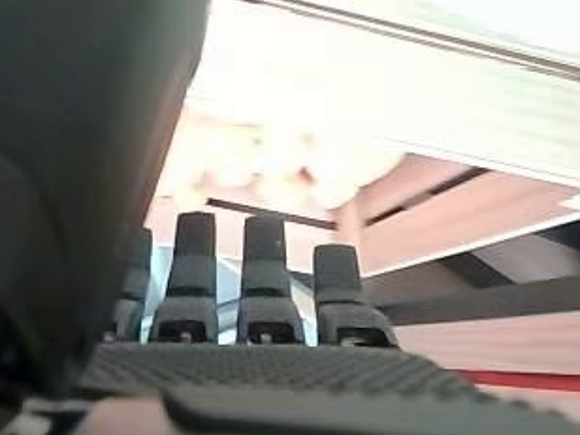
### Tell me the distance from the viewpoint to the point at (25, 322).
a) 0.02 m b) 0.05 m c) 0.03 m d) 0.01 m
b)

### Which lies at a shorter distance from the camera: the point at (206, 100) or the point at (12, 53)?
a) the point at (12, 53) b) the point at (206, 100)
a)

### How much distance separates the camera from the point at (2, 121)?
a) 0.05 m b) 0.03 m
a)

